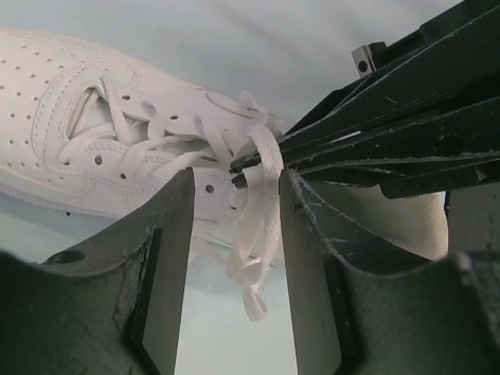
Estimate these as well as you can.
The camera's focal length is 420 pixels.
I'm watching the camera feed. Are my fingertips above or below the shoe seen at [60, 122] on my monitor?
below
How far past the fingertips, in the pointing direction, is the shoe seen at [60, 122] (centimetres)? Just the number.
4.1
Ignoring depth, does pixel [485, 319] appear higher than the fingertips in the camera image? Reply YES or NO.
NO
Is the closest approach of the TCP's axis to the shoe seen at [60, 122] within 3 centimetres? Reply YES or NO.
NO
